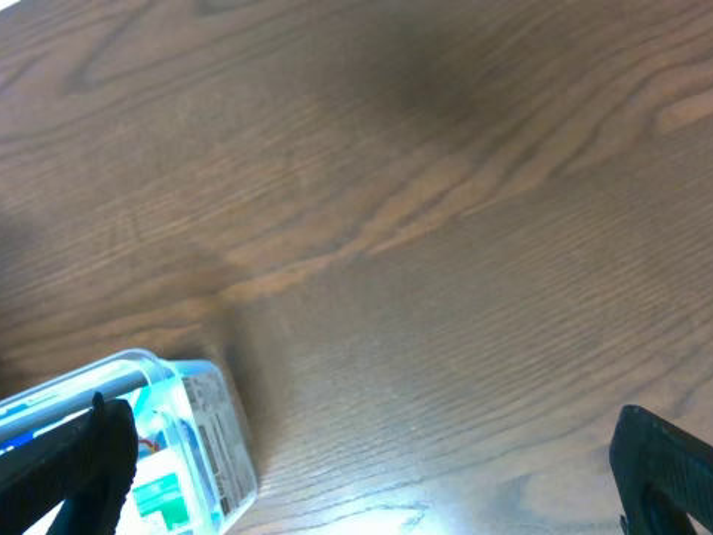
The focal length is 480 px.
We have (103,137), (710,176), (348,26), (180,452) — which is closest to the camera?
(180,452)

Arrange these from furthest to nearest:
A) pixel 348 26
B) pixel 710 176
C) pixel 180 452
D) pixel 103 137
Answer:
pixel 103 137
pixel 348 26
pixel 710 176
pixel 180 452

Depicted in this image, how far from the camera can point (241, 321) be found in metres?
0.374

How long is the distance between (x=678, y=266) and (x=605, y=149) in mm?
95

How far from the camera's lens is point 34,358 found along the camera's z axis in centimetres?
40.3

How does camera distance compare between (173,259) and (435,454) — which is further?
(173,259)

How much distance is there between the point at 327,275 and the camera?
1.197 feet

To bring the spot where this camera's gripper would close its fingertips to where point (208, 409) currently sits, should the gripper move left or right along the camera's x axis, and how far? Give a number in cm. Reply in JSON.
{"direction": "left", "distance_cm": 10.5}

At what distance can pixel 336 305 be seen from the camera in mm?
361

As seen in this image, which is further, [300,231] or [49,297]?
[49,297]

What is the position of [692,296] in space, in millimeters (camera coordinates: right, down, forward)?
(226, 20, 314)

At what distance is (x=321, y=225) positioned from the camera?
14.58 inches

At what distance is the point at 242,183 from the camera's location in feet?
1.269

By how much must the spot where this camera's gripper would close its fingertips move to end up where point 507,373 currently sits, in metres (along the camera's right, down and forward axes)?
(0.102, 0.039, 0.237)

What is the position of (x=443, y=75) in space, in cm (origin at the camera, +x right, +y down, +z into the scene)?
(6.7, -14.8, 36.6)

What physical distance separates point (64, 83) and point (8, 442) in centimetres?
29.8

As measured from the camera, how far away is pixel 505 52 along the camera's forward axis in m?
0.359

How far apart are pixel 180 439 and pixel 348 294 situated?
146mm

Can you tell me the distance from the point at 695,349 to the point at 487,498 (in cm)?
17.1

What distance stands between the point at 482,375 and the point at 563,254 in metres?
0.102

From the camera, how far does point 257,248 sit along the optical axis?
1.239 feet

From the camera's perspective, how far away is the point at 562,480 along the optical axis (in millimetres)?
317

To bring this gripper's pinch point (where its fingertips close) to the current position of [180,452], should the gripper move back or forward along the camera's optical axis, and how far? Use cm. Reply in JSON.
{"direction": "forward", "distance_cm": 20.3}

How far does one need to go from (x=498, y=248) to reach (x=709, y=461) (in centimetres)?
28.1

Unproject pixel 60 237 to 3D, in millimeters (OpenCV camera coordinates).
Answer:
(-250, -26, 413)

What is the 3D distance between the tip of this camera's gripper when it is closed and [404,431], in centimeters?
26.1

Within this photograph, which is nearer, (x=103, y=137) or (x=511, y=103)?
(x=511, y=103)
